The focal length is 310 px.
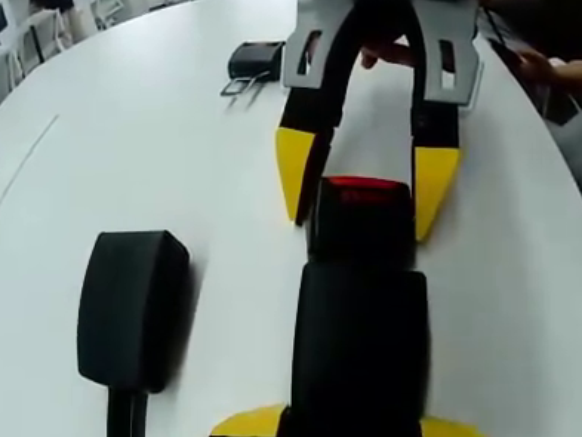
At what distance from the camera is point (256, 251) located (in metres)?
0.161

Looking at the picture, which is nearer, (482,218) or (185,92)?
(482,218)

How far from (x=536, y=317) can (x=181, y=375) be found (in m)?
0.182

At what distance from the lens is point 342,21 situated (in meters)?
0.141

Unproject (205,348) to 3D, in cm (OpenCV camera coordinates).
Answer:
(-4.2, 5.9, 13.4)

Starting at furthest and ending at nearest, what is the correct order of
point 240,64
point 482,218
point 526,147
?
point 240,64 → point 526,147 → point 482,218

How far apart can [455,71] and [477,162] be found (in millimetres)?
85

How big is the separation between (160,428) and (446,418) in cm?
13.1

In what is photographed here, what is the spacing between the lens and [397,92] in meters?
0.237

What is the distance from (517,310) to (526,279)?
0.83 inches

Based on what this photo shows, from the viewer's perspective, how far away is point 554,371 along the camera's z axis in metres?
0.101

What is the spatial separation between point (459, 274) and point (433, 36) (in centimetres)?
12.3

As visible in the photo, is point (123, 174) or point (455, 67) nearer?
point (455, 67)

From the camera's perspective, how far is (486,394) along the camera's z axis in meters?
0.103

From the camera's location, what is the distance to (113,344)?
0.114 m

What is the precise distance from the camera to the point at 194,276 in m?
0.157

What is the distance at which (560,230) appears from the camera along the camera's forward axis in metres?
0.147

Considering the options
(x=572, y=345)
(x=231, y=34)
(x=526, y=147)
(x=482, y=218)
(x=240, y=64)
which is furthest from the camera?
(x=231, y=34)

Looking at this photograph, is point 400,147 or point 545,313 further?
point 400,147

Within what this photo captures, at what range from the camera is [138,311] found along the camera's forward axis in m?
0.119

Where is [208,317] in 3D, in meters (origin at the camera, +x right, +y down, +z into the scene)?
(-0.041, 0.046, 0.142)

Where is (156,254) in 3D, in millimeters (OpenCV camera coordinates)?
(-61, 14, 132)

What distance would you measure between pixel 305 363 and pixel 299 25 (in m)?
0.163
